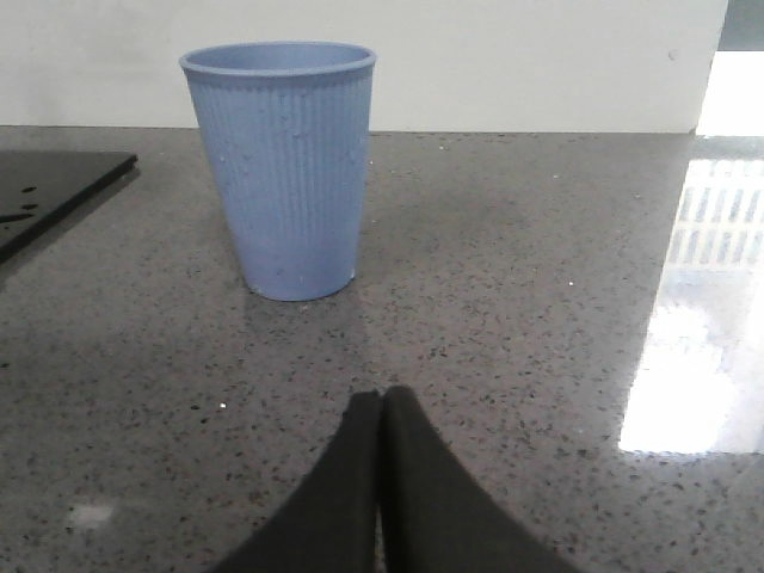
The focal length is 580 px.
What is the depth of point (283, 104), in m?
0.22
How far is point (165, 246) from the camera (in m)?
0.34
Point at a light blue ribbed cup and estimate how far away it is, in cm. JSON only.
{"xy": [282, 106], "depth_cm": 22.3}
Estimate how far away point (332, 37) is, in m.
0.52
